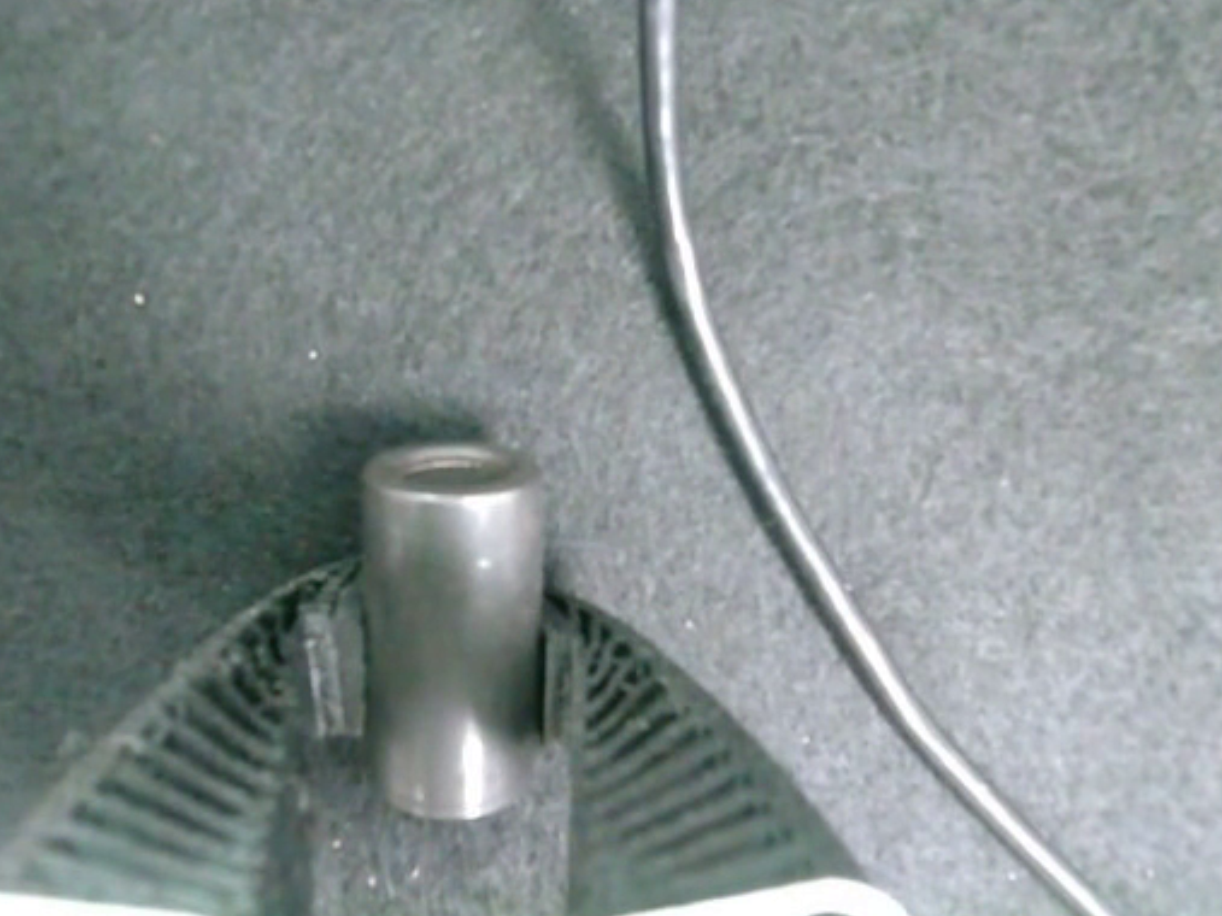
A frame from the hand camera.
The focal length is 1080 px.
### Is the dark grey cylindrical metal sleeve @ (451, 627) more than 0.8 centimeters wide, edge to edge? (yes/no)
yes

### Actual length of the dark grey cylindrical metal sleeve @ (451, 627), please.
about 3.9 centimeters

